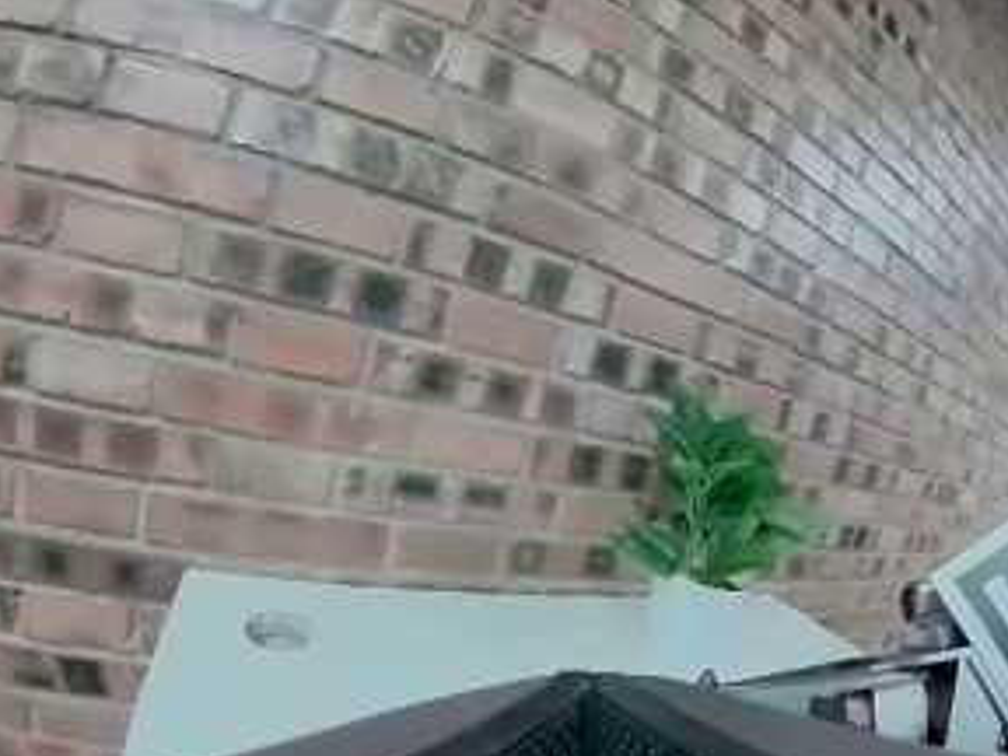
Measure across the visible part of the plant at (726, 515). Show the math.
Actual size ≈ 17.0 cm
Edges: (704, 584), (755, 427)
Size in the image = sqrt((755 - 704)^2 + (584 - 427)^2) = 165 px
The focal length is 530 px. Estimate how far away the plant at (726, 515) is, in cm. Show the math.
Distance from the camera = focal length * actual size / size in the image = 530 * 17.0 / 165 = 54.6 cm
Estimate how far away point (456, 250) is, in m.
0.480
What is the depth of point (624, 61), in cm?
51.2
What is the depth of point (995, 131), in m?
0.934
